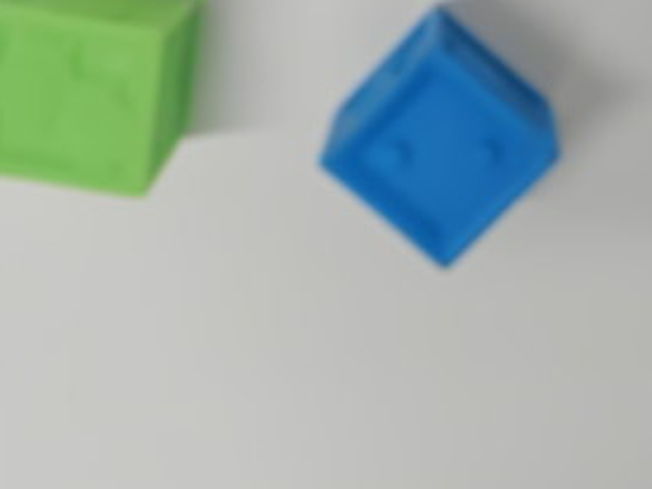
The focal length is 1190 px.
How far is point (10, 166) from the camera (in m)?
0.364
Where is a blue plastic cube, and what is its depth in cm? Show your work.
Location: (442, 140)
Edges: (380, 212), (507, 66)
Apparent size = √((507 - 380)² + (212 - 66)²) = 194 px
Physical size ≈ 6.3 cm
Distance = focal length · physical size / apparent size = 1190 · 6.3 / 194 = 38.6 cm
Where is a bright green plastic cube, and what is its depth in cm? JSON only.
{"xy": [86, 69], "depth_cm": 35.7}
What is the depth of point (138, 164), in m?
0.364
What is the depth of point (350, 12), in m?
0.405
